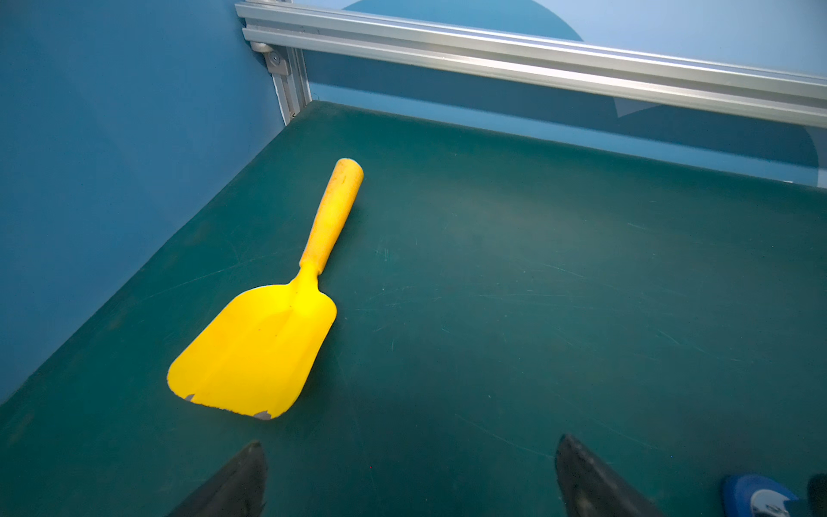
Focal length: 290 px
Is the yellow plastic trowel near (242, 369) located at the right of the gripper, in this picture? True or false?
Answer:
false
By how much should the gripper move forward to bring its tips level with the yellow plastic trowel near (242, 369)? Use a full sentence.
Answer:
The yellow plastic trowel near (242, 369) lies ahead of the gripper tips, along the gripper axis, by 56 millimeters.
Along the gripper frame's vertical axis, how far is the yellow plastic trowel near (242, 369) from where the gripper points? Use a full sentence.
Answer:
For the arm to point straight at the yellow plastic trowel near (242, 369), its up/down shift in the gripper's own frame is 21 millimeters down.
